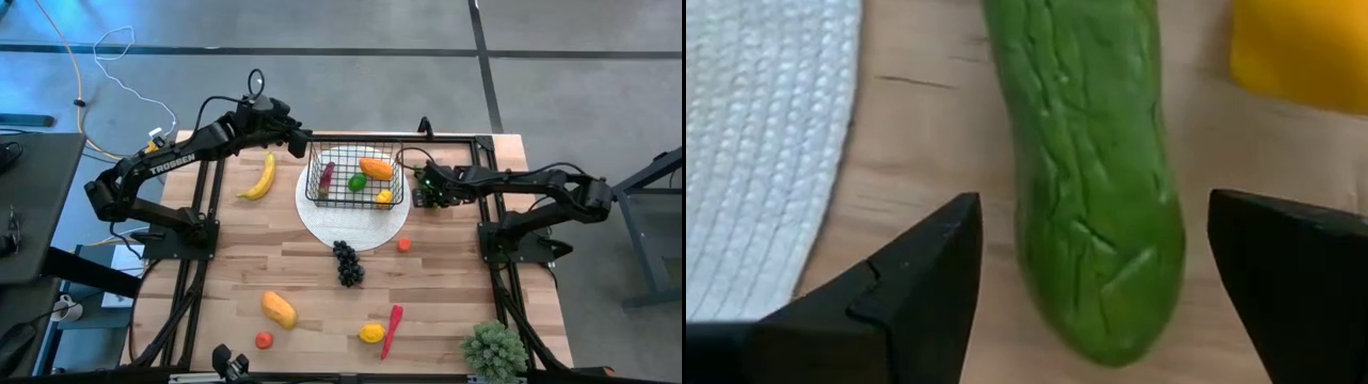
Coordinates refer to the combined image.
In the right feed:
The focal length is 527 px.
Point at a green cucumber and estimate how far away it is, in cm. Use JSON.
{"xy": [1078, 73], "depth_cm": 9.5}
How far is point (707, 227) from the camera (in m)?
0.14
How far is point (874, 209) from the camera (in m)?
0.14
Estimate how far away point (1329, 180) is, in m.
0.13
